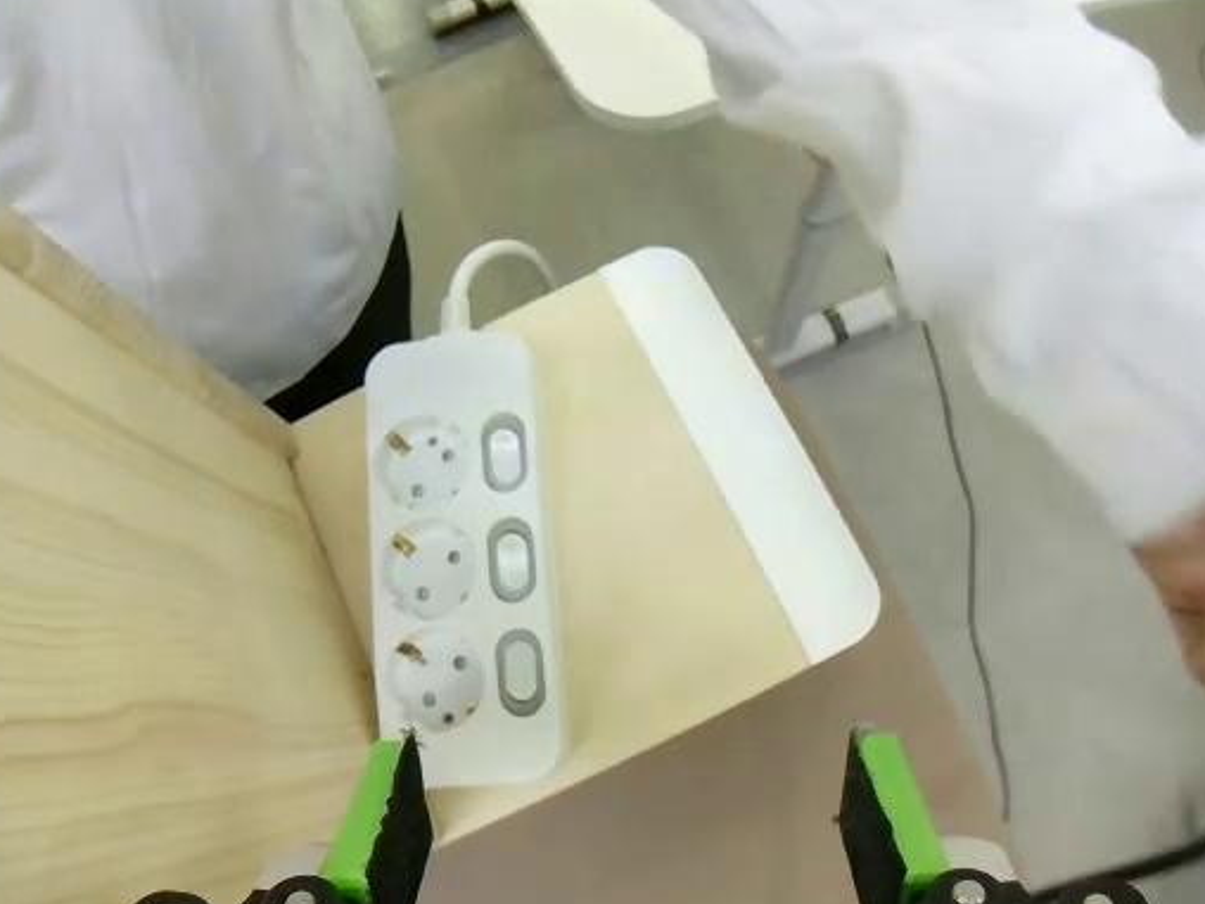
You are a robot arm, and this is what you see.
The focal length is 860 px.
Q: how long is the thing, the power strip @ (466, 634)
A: 6.8 inches
